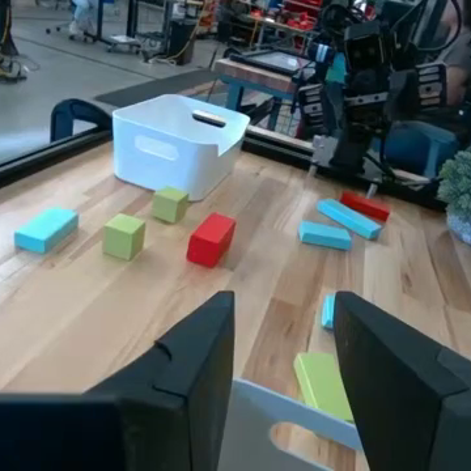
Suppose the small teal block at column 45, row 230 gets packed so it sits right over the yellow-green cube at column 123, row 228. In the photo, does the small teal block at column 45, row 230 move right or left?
right

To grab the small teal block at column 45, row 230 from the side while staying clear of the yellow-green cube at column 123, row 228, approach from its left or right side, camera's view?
left

